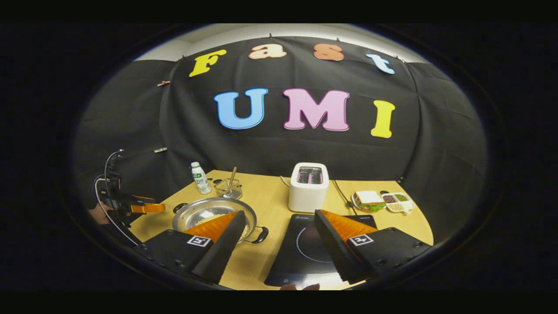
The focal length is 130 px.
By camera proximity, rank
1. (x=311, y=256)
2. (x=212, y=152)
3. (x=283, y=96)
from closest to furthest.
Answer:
(x=311, y=256) → (x=283, y=96) → (x=212, y=152)

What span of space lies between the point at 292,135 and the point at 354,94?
45.8 centimetres

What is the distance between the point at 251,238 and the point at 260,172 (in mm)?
563

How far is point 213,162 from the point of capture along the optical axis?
87.4cm

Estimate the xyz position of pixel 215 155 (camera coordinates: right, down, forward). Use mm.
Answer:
(-448, -95, 840)

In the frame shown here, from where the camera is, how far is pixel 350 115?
57.0 centimetres

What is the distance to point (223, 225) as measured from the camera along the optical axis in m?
0.104

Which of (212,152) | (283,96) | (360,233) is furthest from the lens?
(212,152)

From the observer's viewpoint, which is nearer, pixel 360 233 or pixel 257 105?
pixel 360 233

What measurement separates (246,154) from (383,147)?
34.30 inches

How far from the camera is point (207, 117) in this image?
72.6 centimetres

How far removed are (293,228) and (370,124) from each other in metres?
0.701

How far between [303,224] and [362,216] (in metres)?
0.206

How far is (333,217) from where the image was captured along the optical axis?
117 mm

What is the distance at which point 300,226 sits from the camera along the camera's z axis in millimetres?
341

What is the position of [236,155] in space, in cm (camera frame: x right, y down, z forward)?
(-28.1, -8.5, 82.6)

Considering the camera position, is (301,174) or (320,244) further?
(301,174)

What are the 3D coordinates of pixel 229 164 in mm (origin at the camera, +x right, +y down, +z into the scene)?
(-344, -22, 861)

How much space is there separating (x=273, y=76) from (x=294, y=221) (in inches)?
30.72

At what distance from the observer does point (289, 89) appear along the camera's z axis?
0.570m

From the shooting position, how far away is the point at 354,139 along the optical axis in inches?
24.57

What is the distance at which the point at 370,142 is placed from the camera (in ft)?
1.984

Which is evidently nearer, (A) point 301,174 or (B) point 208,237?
(B) point 208,237
